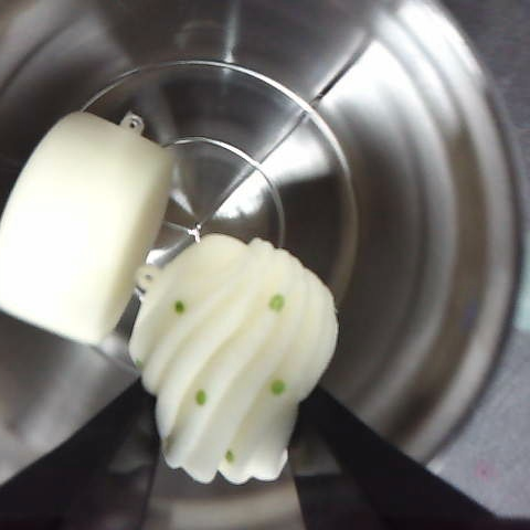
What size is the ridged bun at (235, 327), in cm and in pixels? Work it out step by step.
Physical size ≈ 5.0 cm
Edges: (173, 468), (272, 245)
Apparent size = √((272 − 173)² + (468 − 245)²) = 244 px
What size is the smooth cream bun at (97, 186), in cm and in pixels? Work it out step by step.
Physical size ≈ 6.8 cm
Edges: (34, 324), (132, 113)
Apparent size = √((132 − 34)² + (324 − 113)²) = 233 px
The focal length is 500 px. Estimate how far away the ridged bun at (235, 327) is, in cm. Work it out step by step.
Distance from the camera = focal length × physical size / apparent size = 500 × 5.0 / 244 = 10.2 cm
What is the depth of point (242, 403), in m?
0.092
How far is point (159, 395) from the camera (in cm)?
9.6
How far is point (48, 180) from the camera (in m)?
0.118
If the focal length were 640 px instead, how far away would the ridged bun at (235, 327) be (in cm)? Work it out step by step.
Distance from the camera = focal length × physical size / apparent size = 640 × 5.0 / 244 = 13.1 cm
